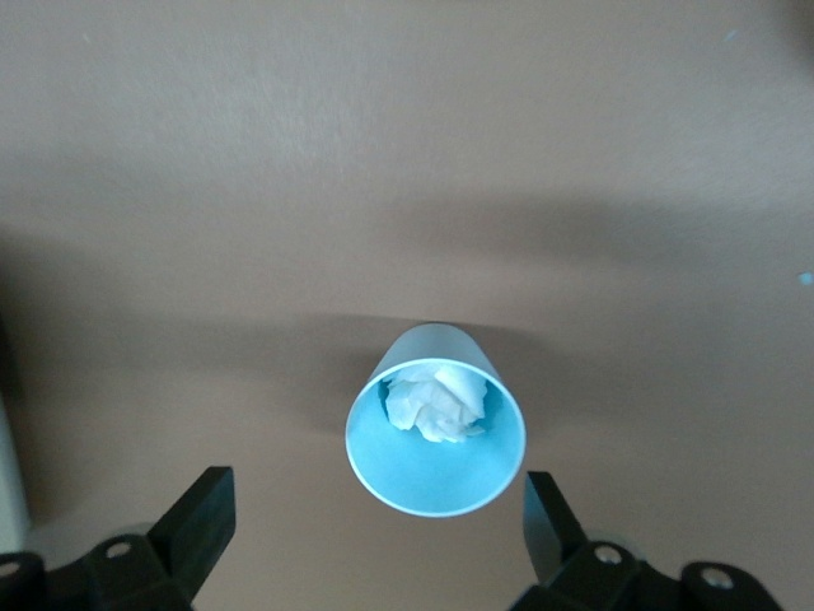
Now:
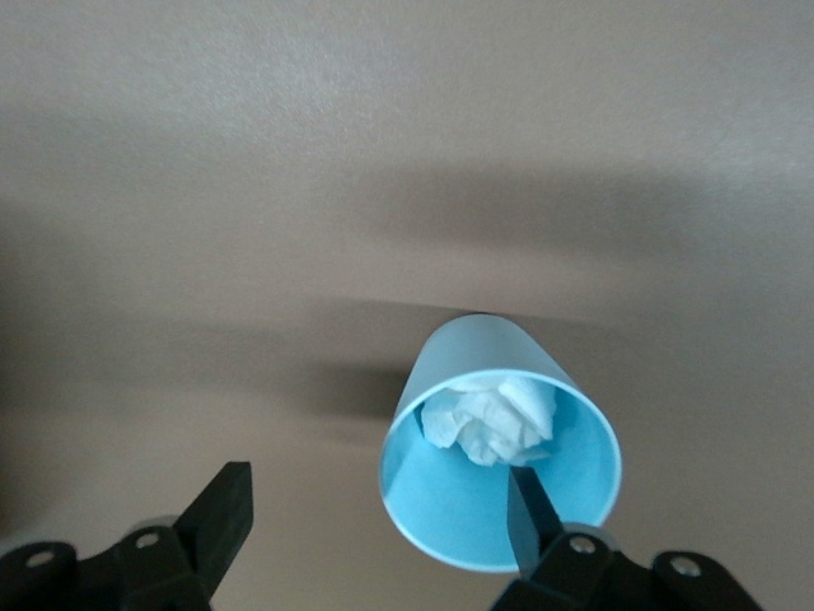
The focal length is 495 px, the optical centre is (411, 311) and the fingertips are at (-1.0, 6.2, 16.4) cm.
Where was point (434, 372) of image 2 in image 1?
[386, 364]
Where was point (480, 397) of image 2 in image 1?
[427, 386]
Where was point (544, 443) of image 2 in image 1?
[479, 421]
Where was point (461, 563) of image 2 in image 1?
[413, 511]
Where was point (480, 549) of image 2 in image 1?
[429, 501]
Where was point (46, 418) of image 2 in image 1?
[70, 416]
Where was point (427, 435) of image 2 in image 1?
[391, 420]
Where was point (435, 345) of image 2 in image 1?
[395, 347]
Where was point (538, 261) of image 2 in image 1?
[480, 278]
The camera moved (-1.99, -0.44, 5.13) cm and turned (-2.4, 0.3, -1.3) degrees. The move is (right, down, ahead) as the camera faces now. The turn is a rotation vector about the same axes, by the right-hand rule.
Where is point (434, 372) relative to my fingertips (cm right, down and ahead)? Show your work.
Match in image 1: (386, 364)
Lens distortion: small
With the camera's turn undone = (386, 364) rotated by (2.4, -0.3, 1.3) degrees = (383, 343)
Shift in x = 383 − 434 = -51 px
Pixels from centre = 383 − 411 = -28 px
Depth = (focal length × move right − pixels from centre × move ahead) / shift = (495 × (-1.99) − (-28) × 5.13) / (-51) = (-985.05 − (-143.64)) / (-51) = -841.41 / (-51) = 16.5 cm
Right of the camera = (x − centre x) × depth / focal length = (434 − 411) × 16.5 / 495 = 0.8 cm
Down from the camera = (y − centre y) × depth / focal length = (372 − 311) × 16.5 / 495 = 2.0 cm
Offset = (right, down, depth) − fingertips = (0.8, 2.0, 16.5) − (-1.0, 6.2, 16.4) = (1.8, -4.2, 0.1) cm
Between the fingers? no
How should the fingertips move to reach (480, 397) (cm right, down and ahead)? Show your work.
Match in image 1: (427, 386)
Lens distortion: small
With the camera's turn undone = (427, 386) rotated by (2.4, -0.3, 1.3) degrees = (423, 365)
Shift in x = 423 − 480 = -57 px
Pixels from centre = 423 − 411 = 12 px
Depth = (focal length × move right − pixels from centre × move ahead) / shift = (495 × (-1.99) − 12 × 5.13) / (-57) = (-985.05 − 61.56) / (-57) = -1046.61 / (-57) = 18.4 cm
Right of the camera = (x − centre x) × depth / focal length = (480 − 411) × 18.4 / 495 = 2.6 cm
Down from the camera = (y − centre y) × depth / focal length = (397 − 311) × 18.4 / 495 = 3.2 cm
Offset = (right, down, depth) − fingertips = (2.6, 3.2, 18.4) − (-1.0, 6.2, 16.4) = (3.6, -3.0, 2.0) cm
Between the fingers? no
